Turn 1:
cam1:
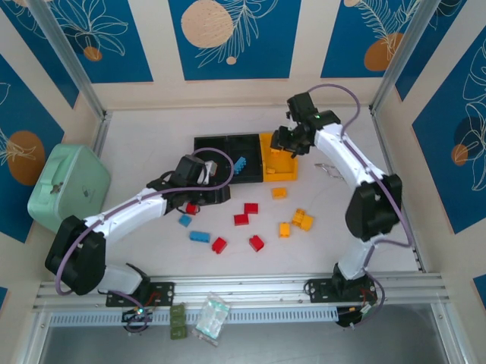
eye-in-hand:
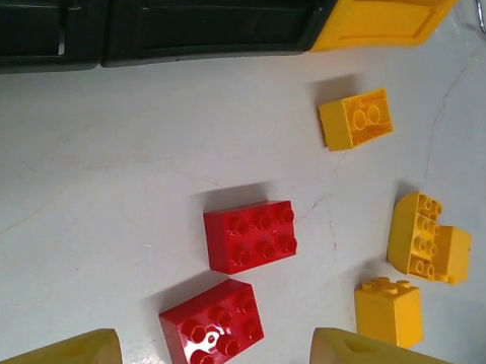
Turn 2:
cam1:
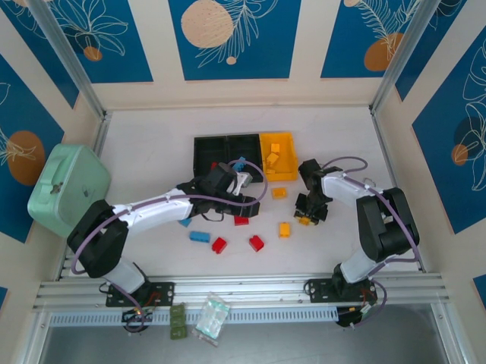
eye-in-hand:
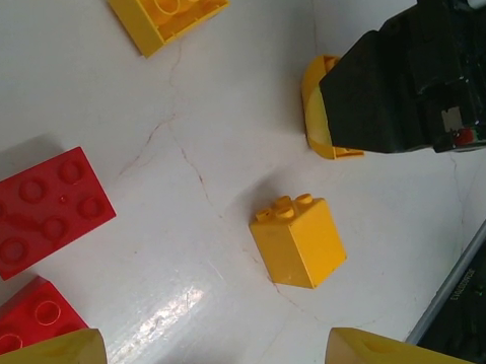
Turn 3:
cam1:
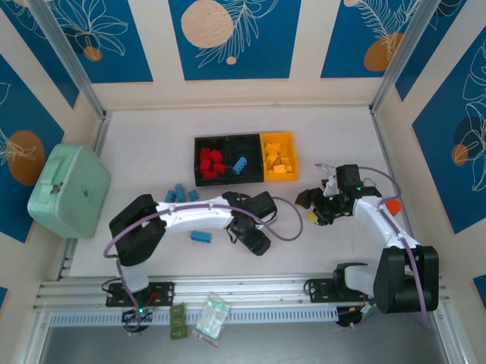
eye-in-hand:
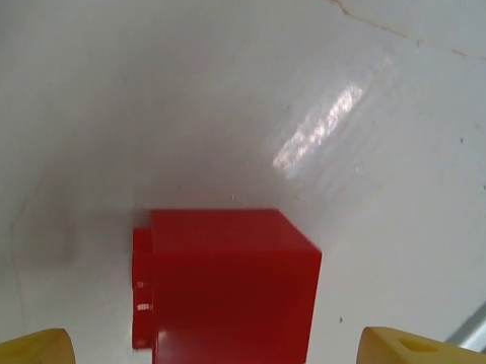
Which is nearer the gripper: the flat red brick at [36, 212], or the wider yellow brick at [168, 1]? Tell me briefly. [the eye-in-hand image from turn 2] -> That's the flat red brick.
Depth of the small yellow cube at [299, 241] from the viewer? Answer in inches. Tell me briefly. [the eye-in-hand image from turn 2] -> I'd say 8 inches.
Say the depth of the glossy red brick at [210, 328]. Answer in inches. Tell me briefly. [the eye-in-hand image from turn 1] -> The camera is 8 inches from the glossy red brick at [210, 328].
